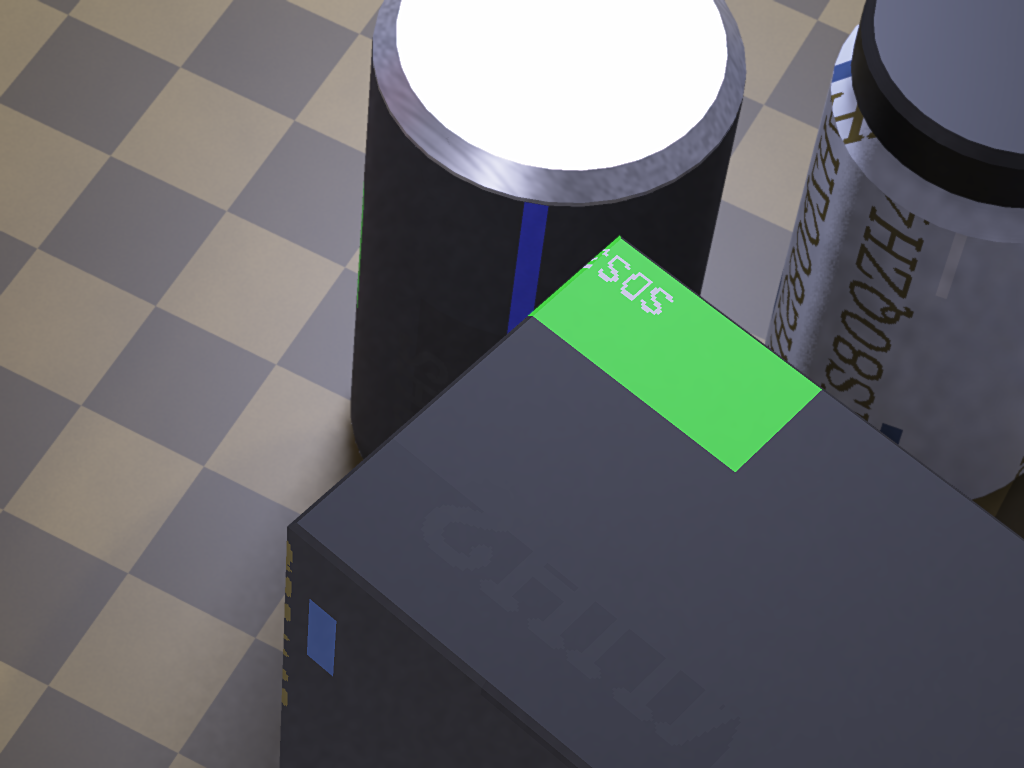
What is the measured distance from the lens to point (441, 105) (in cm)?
53.1

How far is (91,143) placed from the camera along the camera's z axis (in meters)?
0.68

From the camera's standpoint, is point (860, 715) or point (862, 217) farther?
point (862, 217)

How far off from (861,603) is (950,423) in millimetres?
241

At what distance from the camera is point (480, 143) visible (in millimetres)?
527

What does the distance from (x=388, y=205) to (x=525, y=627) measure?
20.1cm

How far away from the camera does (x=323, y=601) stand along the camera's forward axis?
1.237 feet

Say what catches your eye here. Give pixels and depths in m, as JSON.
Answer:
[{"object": "can", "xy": [526, 170], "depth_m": 0.526}]

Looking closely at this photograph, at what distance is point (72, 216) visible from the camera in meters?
0.66

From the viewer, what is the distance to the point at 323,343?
2.132ft

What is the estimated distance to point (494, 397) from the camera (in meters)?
0.38

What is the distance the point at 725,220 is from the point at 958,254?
0.12 metres

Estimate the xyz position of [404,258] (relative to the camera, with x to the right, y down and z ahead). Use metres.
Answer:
(-0.019, -0.023, 0.559)

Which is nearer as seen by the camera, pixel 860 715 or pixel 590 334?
pixel 860 715

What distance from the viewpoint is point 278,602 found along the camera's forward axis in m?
0.61

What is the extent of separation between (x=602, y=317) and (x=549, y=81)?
0.15 meters

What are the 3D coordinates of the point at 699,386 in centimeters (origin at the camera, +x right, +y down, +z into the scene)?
(2.3, 0.0, 38.6)

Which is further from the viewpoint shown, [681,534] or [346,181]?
[346,181]
